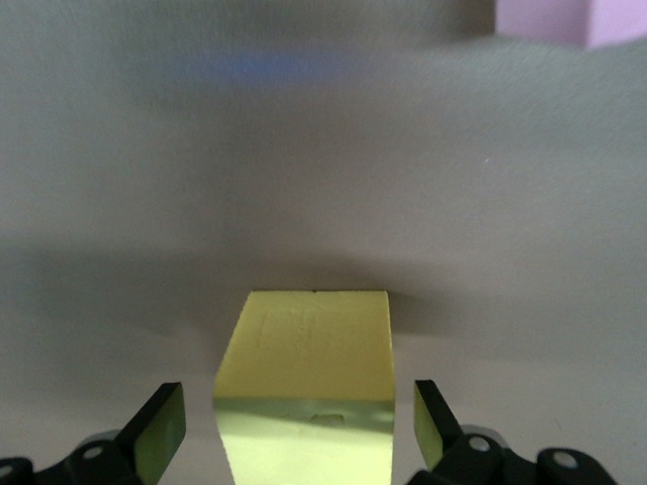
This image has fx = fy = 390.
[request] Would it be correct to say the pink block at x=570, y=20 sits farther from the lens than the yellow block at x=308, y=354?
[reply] No
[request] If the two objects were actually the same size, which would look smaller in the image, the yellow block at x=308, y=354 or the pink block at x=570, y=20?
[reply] The yellow block
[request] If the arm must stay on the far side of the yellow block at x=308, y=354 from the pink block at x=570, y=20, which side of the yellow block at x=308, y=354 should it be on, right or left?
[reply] Left
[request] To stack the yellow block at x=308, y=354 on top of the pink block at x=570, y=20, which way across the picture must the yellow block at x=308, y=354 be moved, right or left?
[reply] Right
